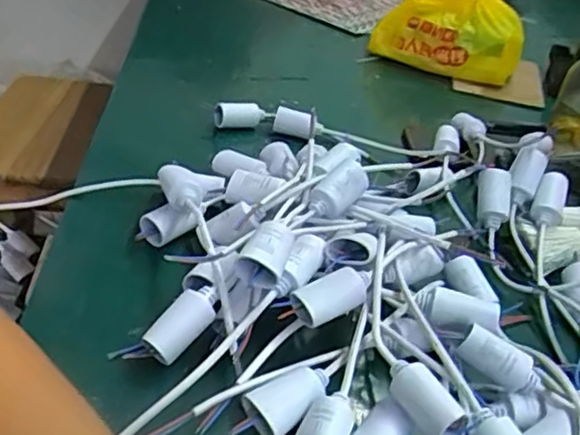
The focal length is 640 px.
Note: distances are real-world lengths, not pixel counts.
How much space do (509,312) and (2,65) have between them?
1402 millimetres

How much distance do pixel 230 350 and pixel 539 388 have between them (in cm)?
19.1

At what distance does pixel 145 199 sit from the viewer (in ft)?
1.777

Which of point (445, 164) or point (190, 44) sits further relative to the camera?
point (190, 44)

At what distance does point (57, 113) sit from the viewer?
1.097 metres

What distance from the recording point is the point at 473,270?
47.1cm

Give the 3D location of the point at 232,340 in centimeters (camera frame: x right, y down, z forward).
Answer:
(-3.5, 7.6, 39.8)

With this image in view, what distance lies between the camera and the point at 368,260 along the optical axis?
1.419 feet

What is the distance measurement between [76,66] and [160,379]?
1.246 m

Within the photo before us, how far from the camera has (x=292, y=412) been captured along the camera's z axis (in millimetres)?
369

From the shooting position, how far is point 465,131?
682mm

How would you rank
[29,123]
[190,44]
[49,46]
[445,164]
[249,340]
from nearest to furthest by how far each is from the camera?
1. [249,340]
2. [445,164]
3. [29,123]
4. [190,44]
5. [49,46]

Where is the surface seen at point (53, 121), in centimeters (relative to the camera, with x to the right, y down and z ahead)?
(-40.4, -16.4, 110.2)

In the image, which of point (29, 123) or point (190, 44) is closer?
point (29, 123)

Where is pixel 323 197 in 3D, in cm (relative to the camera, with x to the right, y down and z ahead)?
(2.5, -1.5, 46.9)

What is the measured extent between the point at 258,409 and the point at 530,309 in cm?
24.6

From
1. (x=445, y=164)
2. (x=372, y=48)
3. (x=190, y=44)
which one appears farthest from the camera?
(x=190, y=44)

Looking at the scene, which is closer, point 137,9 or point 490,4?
point 490,4

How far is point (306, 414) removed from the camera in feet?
1.203

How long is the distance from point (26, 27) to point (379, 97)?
101.6cm

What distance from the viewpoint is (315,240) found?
1.466 feet

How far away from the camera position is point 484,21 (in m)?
0.842

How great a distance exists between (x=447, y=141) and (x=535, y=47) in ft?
1.920
